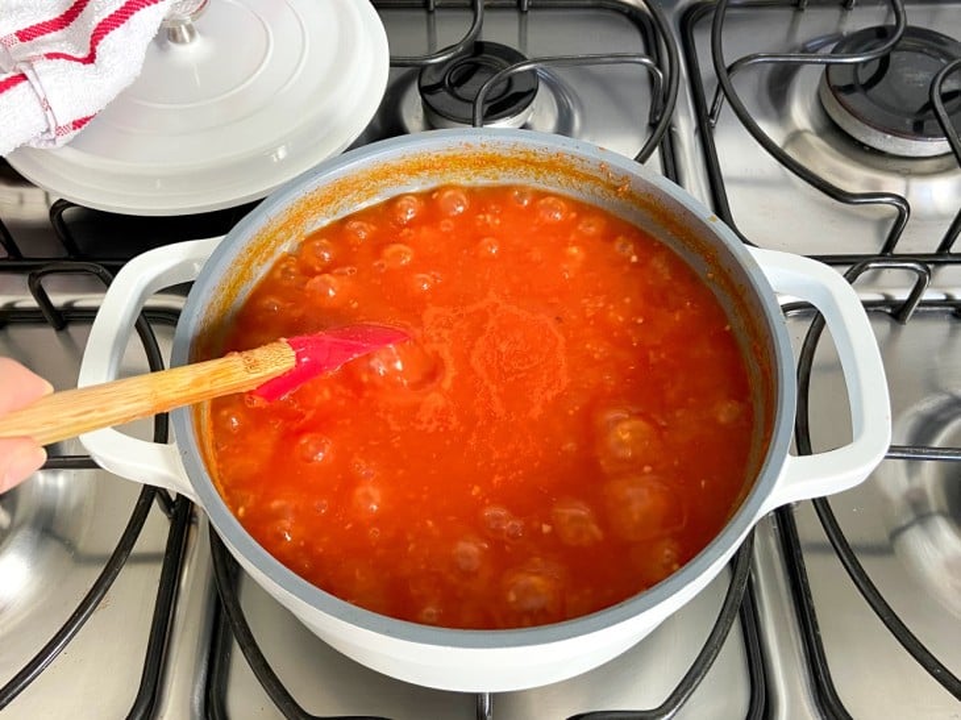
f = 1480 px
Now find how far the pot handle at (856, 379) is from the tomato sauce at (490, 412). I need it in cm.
Approximately 16.0 cm.
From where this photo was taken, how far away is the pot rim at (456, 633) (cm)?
Approximately 54.7 cm.
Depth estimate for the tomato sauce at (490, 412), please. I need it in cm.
Approximately 66.0 cm.
